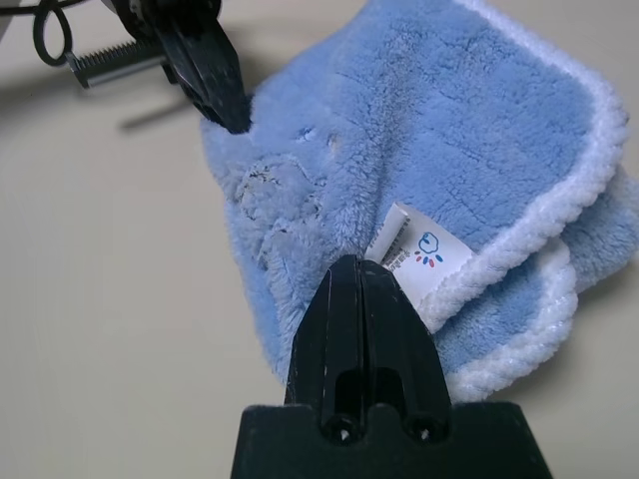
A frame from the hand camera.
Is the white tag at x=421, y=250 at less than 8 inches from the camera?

yes

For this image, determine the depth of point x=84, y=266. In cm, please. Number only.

16.3

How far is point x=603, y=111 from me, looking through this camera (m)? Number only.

0.120

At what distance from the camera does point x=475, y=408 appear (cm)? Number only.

6.5

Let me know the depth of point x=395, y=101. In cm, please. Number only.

14.7

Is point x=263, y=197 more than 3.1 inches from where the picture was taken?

yes

